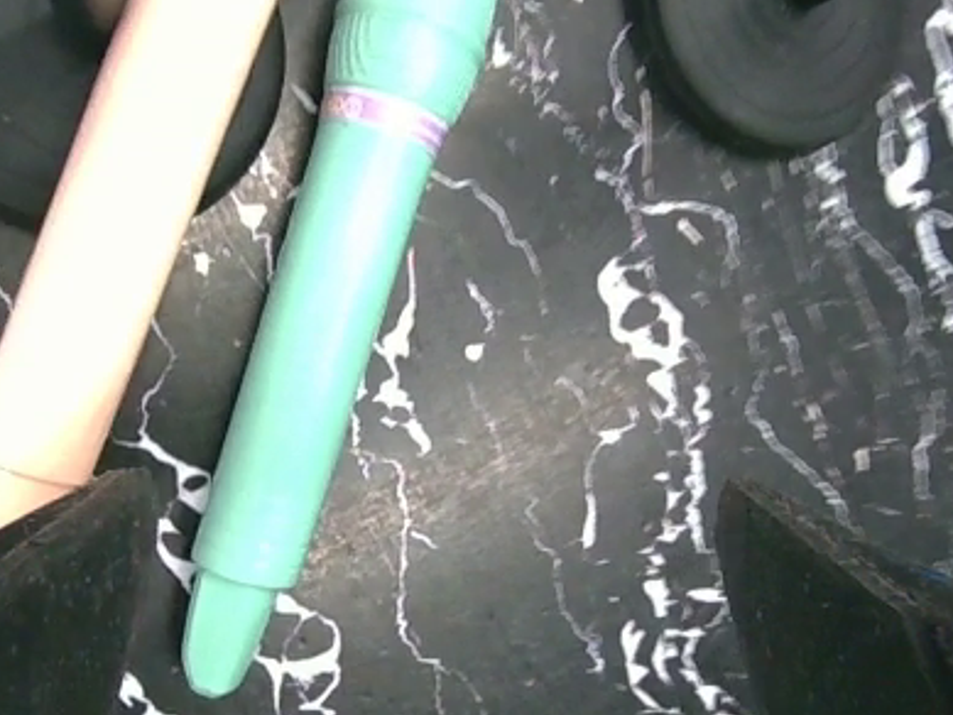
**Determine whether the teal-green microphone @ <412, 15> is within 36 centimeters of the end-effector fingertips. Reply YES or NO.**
YES

